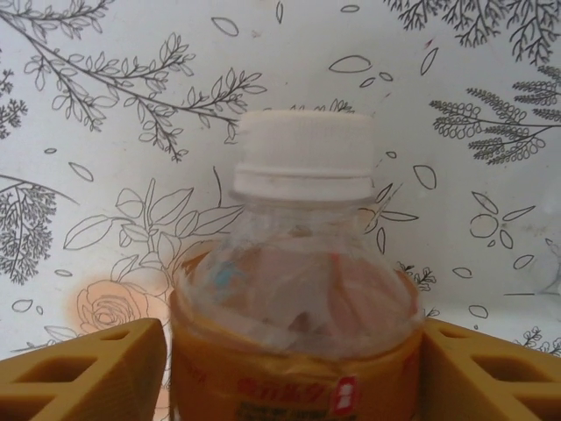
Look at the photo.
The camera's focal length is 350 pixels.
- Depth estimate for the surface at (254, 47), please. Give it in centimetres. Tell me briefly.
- The z-distance from the camera to the surface at (254, 47) is 9.6 cm.
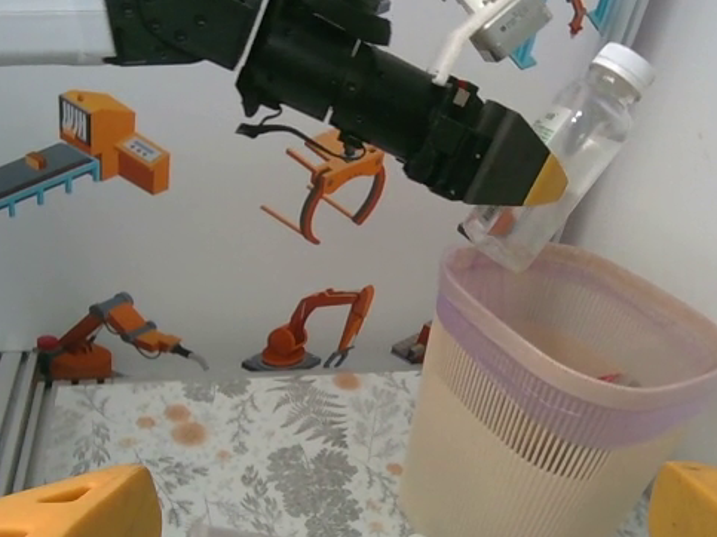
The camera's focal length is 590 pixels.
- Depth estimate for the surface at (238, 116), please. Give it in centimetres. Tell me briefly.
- The z-distance from the camera to the surface at (238, 116) is 73.0 cm.
